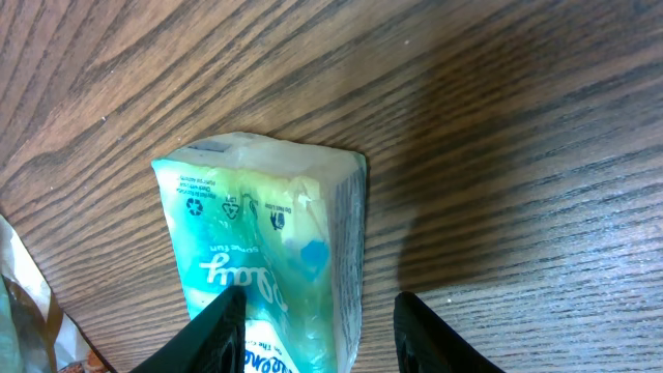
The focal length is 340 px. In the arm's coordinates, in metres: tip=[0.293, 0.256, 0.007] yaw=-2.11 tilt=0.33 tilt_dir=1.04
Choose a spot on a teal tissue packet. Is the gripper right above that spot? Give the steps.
Teal tissue packet: at (263, 249)
Where the gripper would land: (327, 308)
Gap right in the image: about -0.014 m
Gap up in the image: about 0.022 m
Image right, in the arm's axes = (cos(yaw), sin(yaw)) = (cos(-2.11), sin(-2.11)) = (-0.513, -0.858)
Image up, in the arm's axes = (-sin(yaw), cos(yaw)) = (0.858, -0.513)
Move = gap right * image right + gap up * image up = -0.014 * (-0.513, -0.858) + 0.022 * (0.858, -0.513) = (0.026, 0.001) m
Goal = tip + move = (0.293, 0.256) + (0.026, 0.001) = (0.319, 0.257) m
Length of the move = sqrt(0.026^2 + 0.001^2) = 0.026 m
Lined up (within 0.02 m)? 0.026 >= 0.02, so no
